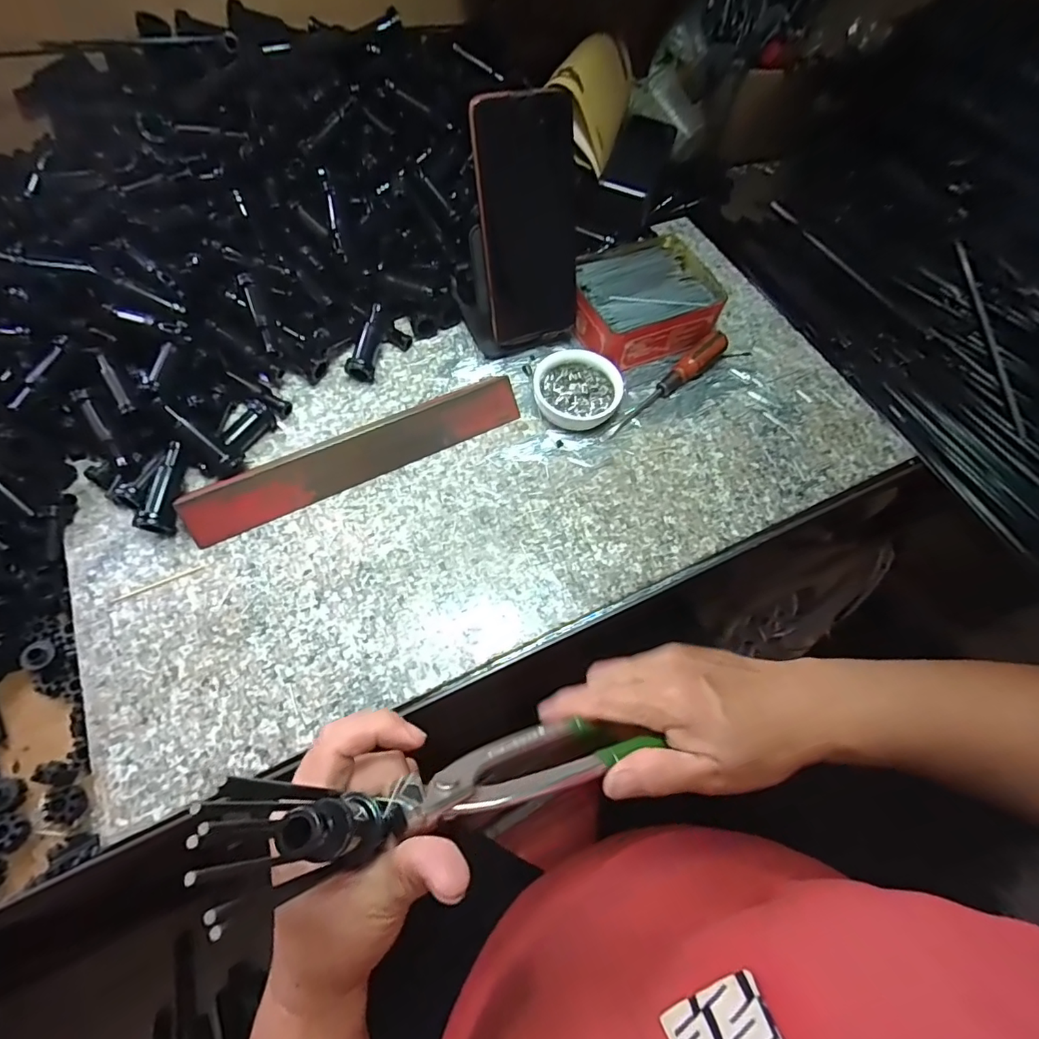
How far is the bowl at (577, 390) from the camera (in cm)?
43.6
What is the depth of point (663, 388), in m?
0.435
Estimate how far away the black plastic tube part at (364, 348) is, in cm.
44.3
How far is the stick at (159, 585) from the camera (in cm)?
35.4
